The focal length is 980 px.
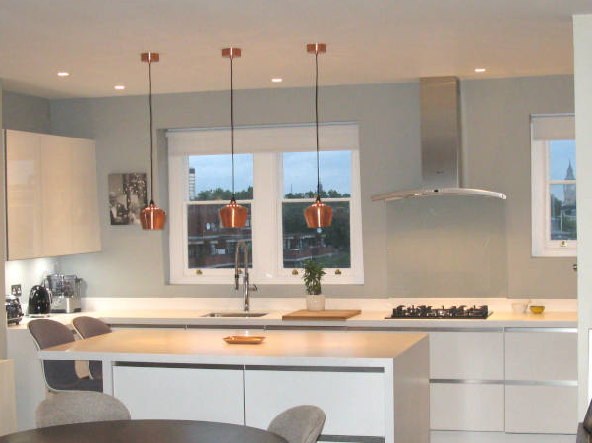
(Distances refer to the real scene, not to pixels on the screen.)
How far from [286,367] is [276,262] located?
2952 mm

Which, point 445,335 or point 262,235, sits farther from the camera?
point 262,235

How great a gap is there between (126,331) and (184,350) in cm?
108

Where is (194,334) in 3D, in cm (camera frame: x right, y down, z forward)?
(-63, 70, 599)

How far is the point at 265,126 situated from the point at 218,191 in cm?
68

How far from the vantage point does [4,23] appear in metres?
4.90

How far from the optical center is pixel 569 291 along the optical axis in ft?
23.7

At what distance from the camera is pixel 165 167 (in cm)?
814

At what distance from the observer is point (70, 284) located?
796 centimetres

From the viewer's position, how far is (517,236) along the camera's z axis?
7290mm

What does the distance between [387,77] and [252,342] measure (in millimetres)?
2646

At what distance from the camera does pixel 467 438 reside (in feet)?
22.0

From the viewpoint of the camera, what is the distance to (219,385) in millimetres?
5114

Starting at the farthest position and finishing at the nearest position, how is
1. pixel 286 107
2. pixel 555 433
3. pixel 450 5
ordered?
pixel 286 107, pixel 555 433, pixel 450 5

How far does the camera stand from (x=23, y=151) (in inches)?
273

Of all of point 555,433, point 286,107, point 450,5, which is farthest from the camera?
point 286,107

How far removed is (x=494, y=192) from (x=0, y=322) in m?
3.61

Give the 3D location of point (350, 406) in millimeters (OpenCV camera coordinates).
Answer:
(275, 932, 4913)

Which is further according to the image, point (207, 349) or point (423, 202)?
point (423, 202)

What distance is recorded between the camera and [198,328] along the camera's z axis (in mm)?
7153

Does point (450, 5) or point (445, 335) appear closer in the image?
point (450, 5)

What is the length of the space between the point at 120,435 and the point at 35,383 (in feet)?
9.52

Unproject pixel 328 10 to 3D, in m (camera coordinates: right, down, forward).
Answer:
(0.16, -1.02, 4.82)
